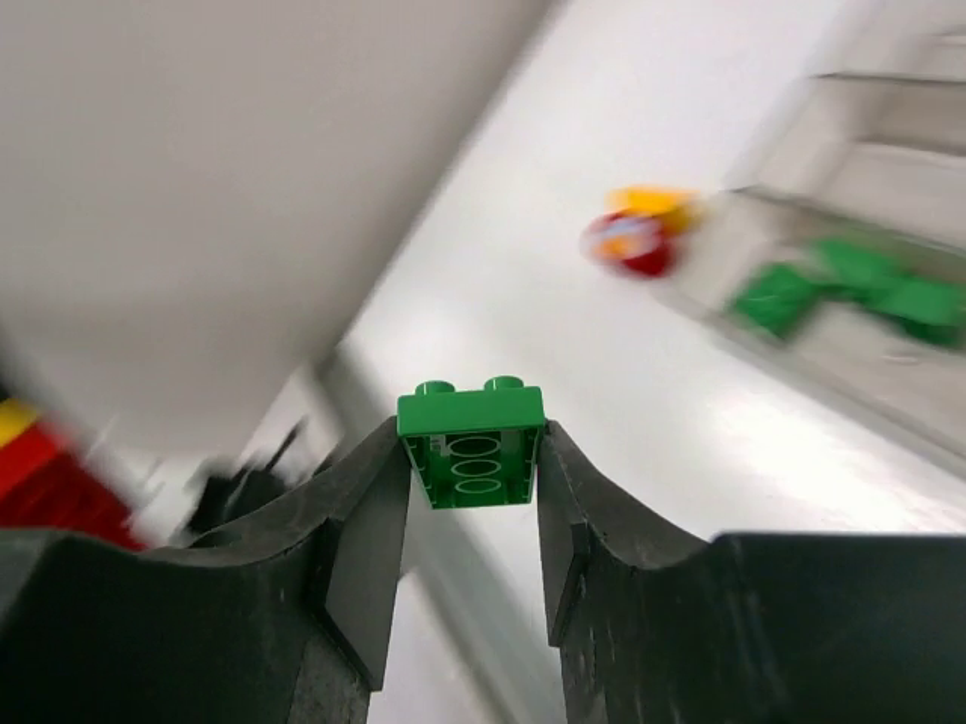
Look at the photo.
Would you mind estimating how wide the green lego near (776, 300) is in centimetres? Round it. Return JSON.
Answer:
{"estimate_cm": 4}
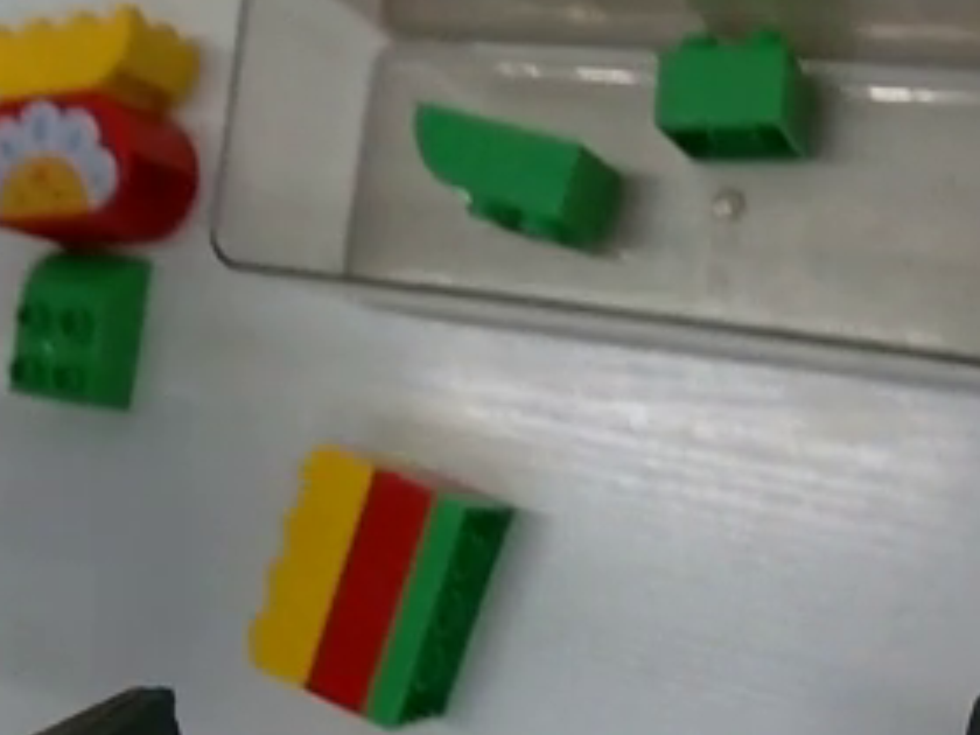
Would you mind estimating how wide the small green plastic brick near (82, 309) is in centimetres? Round it. Return JSON.
Answer:
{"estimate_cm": 4}
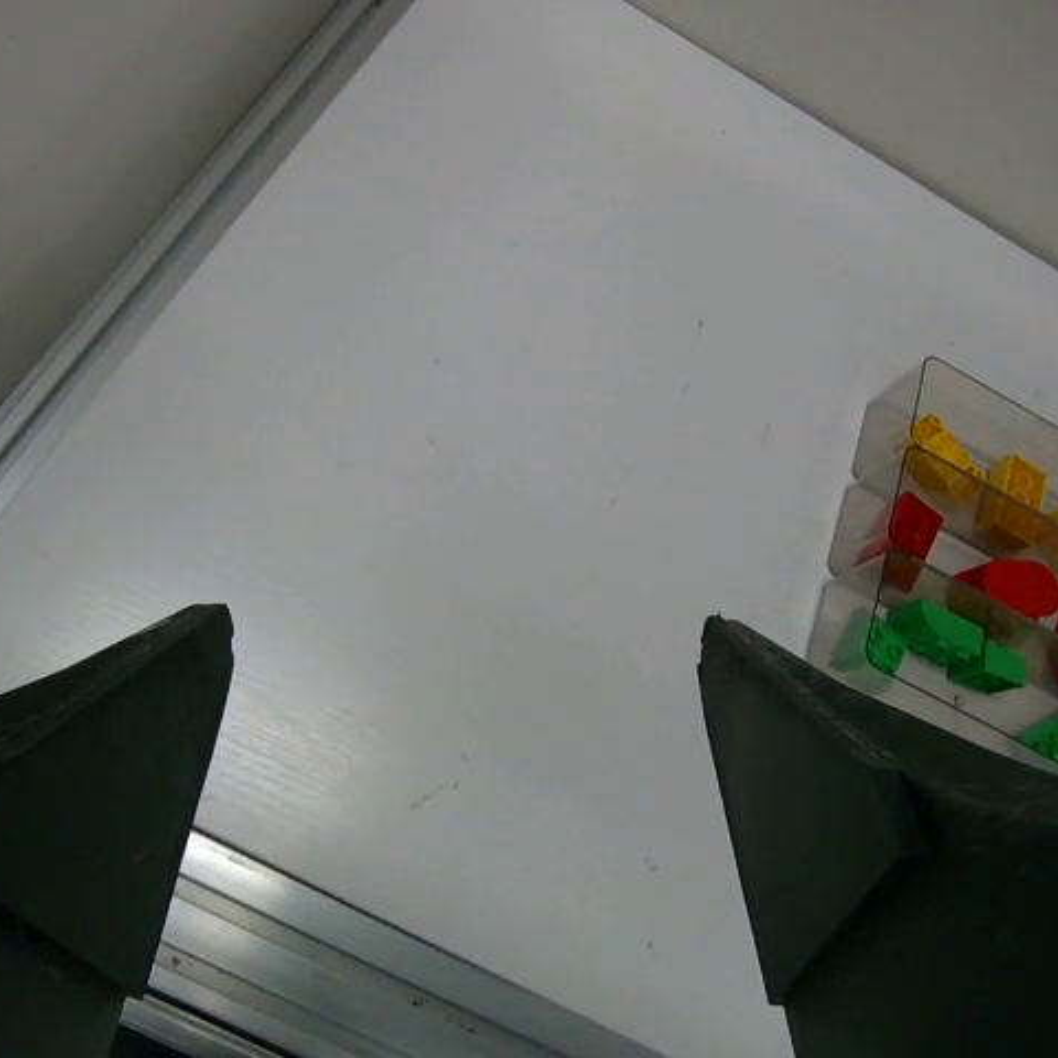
Would you mind estimating how wide the yellow lego near (1008, 516) is in centimetres? Round it. Return JSON.
Answer:
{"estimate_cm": 4}
